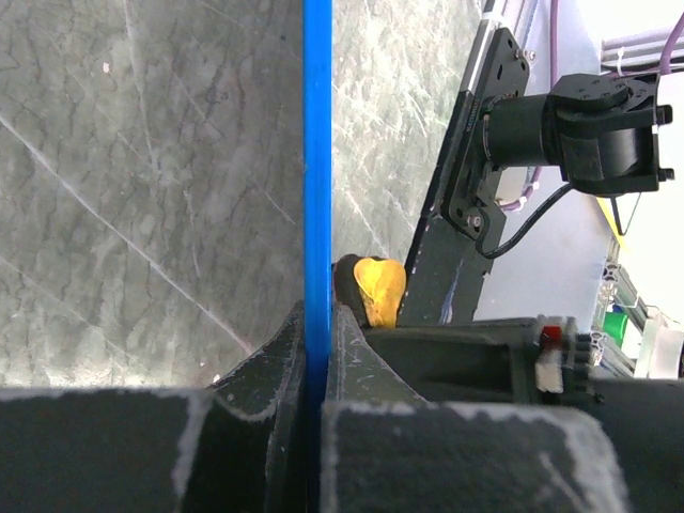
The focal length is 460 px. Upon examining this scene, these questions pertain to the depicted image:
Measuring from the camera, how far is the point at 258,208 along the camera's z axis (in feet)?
0.902

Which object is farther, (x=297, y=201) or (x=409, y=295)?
(x=409, y=295)

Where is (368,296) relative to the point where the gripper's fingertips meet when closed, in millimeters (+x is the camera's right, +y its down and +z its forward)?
(17, 0, 66)

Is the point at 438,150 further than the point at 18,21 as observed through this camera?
Yes

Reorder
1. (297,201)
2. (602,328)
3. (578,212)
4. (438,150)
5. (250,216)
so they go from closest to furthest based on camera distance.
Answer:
(250,216) → (297,201) → (438,150) → (578,212) → (602,328)

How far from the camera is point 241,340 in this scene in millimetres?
277

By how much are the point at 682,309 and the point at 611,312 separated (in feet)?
0.900

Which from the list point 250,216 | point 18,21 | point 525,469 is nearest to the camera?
point 525,469

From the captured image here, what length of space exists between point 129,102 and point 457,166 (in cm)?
27.7

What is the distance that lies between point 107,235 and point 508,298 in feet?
1.400

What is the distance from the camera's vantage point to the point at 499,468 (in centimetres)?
3.1

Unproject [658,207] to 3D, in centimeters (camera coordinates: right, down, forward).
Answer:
(55.6, -8.5, 79.7)

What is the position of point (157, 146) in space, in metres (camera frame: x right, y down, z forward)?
(-0.092, -0.054, 0.230)

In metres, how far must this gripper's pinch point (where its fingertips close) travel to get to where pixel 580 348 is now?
0.110

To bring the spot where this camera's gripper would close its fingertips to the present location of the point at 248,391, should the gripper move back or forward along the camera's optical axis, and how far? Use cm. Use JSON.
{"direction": "back", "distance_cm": 7.1}

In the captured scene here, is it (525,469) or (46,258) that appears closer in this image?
(525,469)

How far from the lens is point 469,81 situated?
1.360ft

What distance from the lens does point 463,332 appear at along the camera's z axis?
19.2 cm

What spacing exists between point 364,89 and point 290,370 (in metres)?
0.277

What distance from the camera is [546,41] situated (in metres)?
0.516

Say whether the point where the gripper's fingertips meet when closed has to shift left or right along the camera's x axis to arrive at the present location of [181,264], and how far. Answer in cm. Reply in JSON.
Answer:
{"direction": "left", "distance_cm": 8.1}

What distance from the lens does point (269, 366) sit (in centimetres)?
9.1

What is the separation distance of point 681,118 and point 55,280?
385 mm

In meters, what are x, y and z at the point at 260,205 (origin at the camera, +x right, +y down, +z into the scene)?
(-0.049, -0.030, 0.276)

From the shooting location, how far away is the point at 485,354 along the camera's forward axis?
185 millimetres

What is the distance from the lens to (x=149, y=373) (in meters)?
0.239

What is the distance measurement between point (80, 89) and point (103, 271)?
0.083 metres
